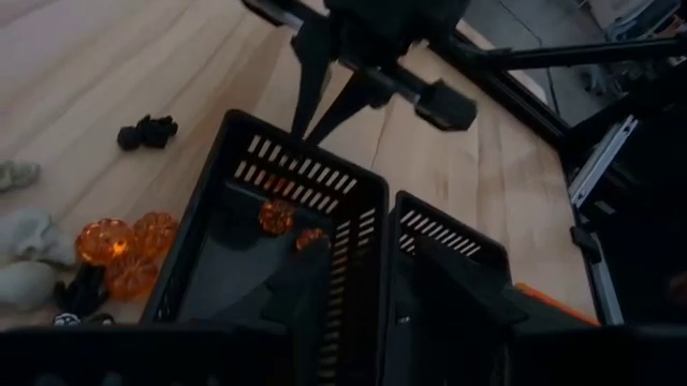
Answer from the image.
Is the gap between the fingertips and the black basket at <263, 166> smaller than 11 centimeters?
No
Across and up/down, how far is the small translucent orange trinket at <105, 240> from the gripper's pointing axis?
Move 5.2 inches left and 1.0 inches down.
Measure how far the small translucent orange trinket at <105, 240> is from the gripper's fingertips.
It measures 5.8 inches.
